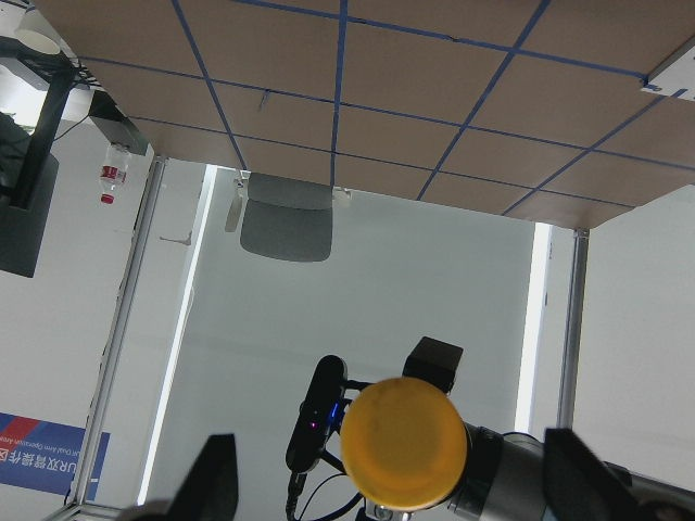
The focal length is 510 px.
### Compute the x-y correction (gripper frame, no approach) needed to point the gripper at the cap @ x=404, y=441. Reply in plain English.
To line the gripper up with the cap @ x=404, y=441 in its own frame, it should move 0.4in right and 1.0in down.

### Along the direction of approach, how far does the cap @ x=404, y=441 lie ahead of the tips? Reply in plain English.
To be level with the cap @ x=404, y=441, the gripper must still advance 2.1in.

